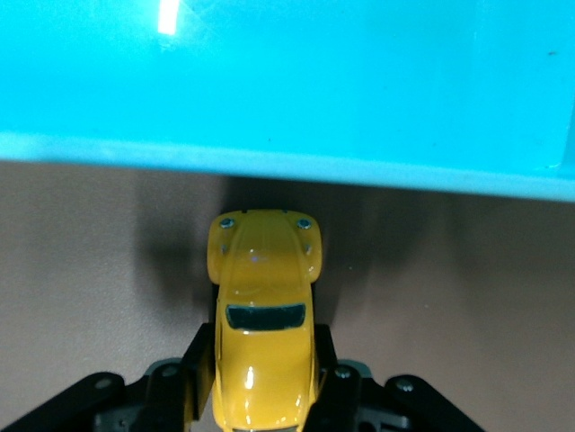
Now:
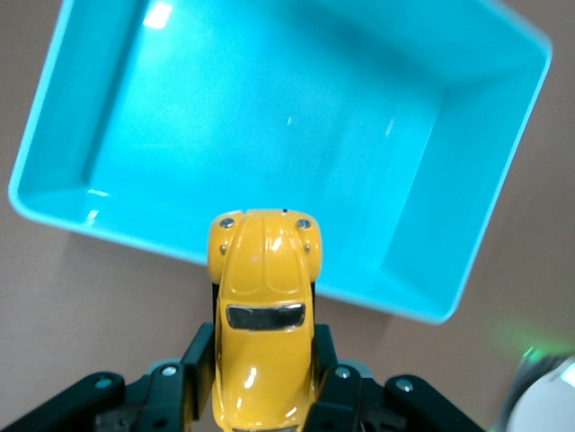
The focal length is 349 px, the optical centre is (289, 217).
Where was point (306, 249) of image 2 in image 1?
moved
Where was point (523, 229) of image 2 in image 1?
out of view
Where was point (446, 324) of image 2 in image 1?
out of view
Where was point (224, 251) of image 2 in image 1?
moved
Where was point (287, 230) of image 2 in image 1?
moved
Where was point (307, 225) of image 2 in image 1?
moved
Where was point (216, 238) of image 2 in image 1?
moved
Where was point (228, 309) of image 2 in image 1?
moved
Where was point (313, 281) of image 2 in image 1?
moved
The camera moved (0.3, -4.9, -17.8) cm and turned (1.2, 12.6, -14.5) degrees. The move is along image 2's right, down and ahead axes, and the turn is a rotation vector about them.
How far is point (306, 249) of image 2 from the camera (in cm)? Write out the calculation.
In image 1: it moved, so can't triangulate
Depth ≈ 13.8 cm
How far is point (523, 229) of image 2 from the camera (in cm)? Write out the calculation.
In image 1: out of view, so can't triangulate
Depth ≈ 44.8 cm
